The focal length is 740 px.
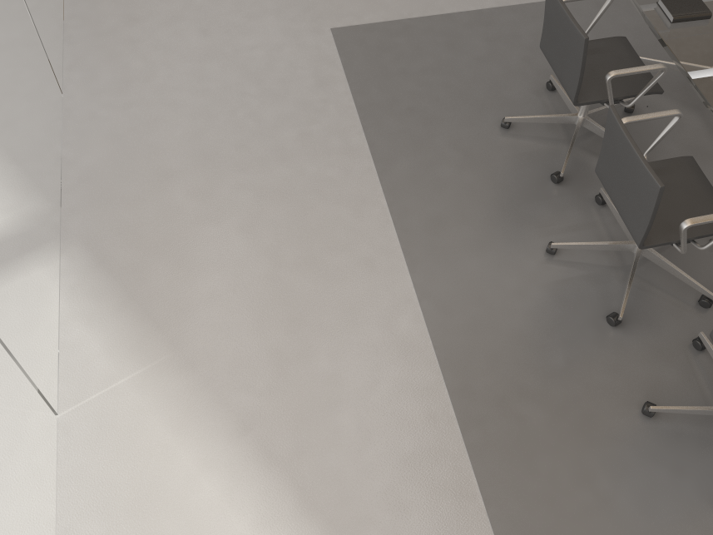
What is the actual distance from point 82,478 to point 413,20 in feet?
10.0

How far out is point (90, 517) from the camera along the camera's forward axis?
2.66 meters

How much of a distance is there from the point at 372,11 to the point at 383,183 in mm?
1376

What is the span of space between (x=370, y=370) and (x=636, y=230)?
3.86ft

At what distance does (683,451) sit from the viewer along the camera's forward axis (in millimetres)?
2830

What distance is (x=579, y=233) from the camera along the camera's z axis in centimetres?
343

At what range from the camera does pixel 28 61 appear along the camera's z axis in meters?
3.34

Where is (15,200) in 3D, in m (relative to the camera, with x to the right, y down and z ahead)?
(-1.29, -0.25, 2.80)

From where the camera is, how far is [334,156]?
3.70 meters

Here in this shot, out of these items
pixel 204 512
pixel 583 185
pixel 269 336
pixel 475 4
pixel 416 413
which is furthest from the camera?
pixel 475 4

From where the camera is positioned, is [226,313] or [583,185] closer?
[226,313]

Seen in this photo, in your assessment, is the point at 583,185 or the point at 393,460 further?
the point at 583,185

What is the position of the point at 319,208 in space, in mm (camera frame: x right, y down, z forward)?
(-174, -281, 3502)

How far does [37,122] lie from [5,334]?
1249 millimetres

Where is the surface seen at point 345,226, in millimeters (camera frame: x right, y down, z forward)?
(-51, -191, 3441)

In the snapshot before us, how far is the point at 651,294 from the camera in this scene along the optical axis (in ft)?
10.6

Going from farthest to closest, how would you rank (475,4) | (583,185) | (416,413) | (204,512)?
(475,4)
(583,185)
(416,413)
(204,512)

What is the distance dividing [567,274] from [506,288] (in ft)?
0.97

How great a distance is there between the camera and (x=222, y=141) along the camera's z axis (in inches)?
148

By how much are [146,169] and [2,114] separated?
89cm

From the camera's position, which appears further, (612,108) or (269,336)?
(269,336)

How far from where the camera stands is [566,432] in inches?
113

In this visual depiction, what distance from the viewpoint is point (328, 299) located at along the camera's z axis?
10.5 ft
